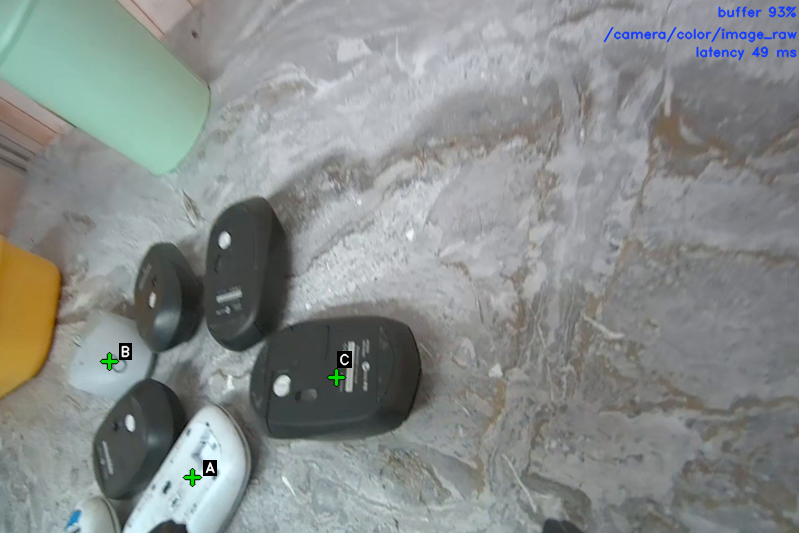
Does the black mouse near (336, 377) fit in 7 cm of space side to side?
Yes
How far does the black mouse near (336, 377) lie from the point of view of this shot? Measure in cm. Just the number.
18.6
